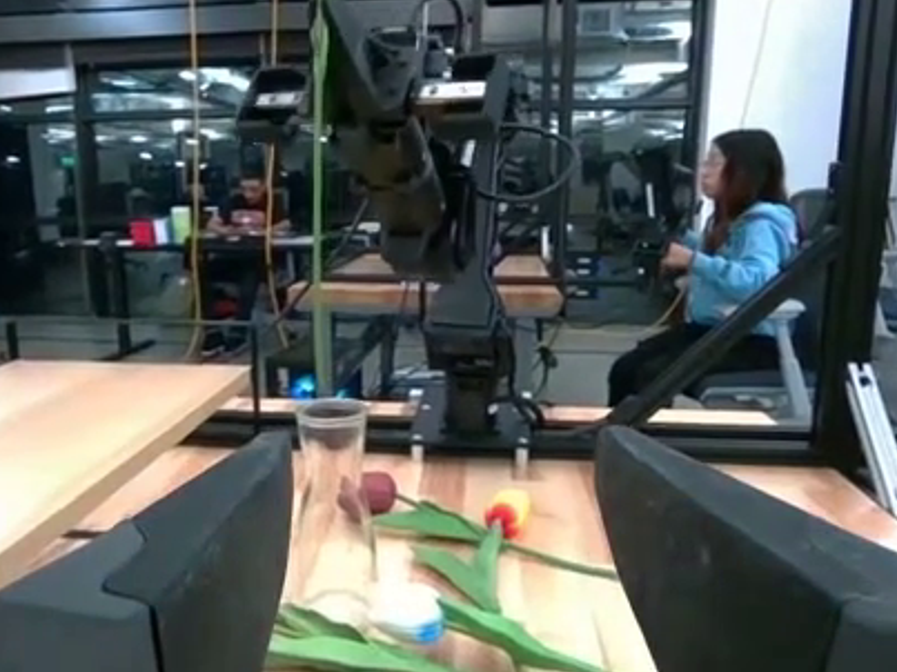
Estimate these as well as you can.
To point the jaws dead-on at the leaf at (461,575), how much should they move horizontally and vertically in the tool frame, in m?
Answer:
0.043 metres to the right; 0.280 metres down.
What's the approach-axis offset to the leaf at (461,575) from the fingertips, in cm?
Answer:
32.8 centimetres.
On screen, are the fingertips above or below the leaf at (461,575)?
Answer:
Above.
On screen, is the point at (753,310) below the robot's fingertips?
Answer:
No.
